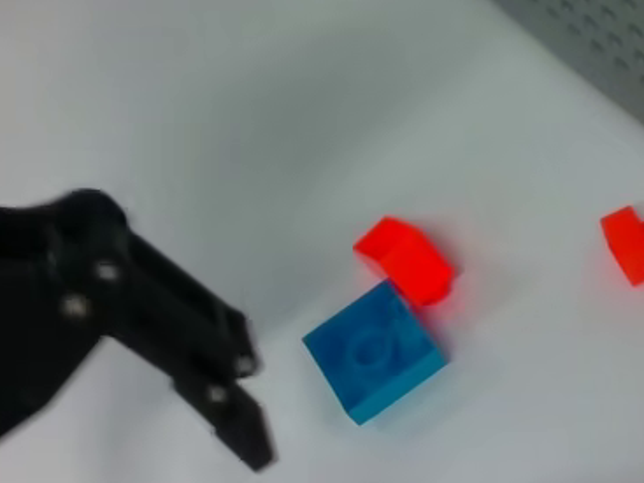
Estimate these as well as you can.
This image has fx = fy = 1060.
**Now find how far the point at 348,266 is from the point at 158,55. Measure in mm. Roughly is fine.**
147 millimeters

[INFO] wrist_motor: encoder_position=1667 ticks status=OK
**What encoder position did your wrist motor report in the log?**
1667 ticks

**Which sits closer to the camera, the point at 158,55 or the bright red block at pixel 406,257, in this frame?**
The bright red block at pixel 406,257

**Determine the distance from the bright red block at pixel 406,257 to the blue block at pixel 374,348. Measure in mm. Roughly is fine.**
29 millimeters

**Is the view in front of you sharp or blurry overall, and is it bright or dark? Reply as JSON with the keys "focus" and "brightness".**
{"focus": "blurry", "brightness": "bright"}

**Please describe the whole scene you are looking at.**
A black gripper finger reaches in from the left over a pale, smooth surface. A blue block with a bright red piece beside it sits near the middle, and another red piece is partly cut off at the right edge. A grey surface with rows of small dimples or holes shows in the top right corner.

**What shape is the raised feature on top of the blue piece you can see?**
It is round, like a short circular stud.

